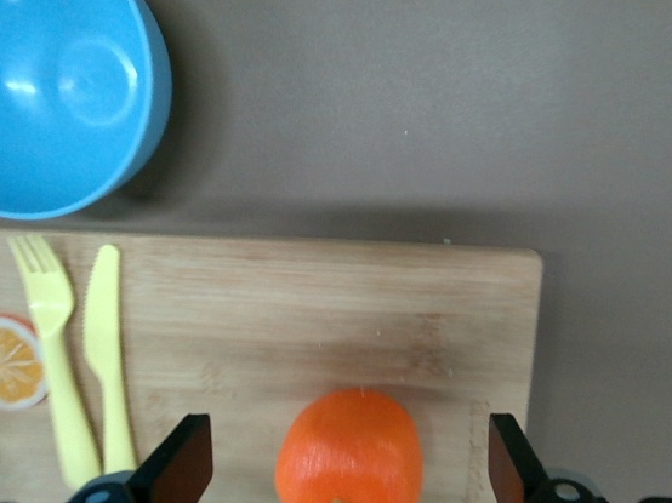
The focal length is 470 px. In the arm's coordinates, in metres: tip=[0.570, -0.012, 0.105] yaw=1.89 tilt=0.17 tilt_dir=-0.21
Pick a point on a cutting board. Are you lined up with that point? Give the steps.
Cutting board: pixel (353, 314)
Going straight down, the gripper lands at: (377, 319)
Error right in the picture: about -0.014 m
Error up in the picture: about 0.003 m
Picture right, in the arm's axes = (cos(yaw), sin(yaw)) = (cos(1.89), sin(1.89)) = (-0.314, 0.949)
Picture up, in the arm's axes = (-sin(yaw), cos(yaw)) = (-0.949, -0.314)
Move = error right * picture right + error up * picture up = -0.014 * (-0.314, 0.949) + 0.003 * (-0.949, -0.314) = (0.002, -0.014) m
Goal = tip + move = (0.570, -0.012) + (0.002, -0.014) = (0.572, -0.026) m
Distance to move = sqrt(0.002^2 + (-0.014)^2) = 0.014 m
Lined up (within 0.02 m)? 0.014 < 0.02, so yes
